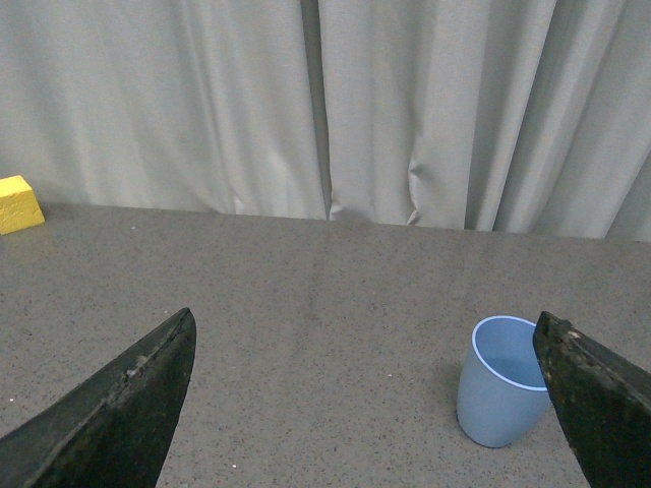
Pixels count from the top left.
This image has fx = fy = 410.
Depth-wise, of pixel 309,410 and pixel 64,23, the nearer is pixel 309,410.
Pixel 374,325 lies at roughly 49.3 centimeters from the camera.
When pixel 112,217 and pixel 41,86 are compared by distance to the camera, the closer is pixel 41,86.
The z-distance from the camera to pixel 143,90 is 57.3 centimeters.
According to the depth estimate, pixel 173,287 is 53.1 centimeters from the camera.
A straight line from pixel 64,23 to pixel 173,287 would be 36.7 centimeters long.
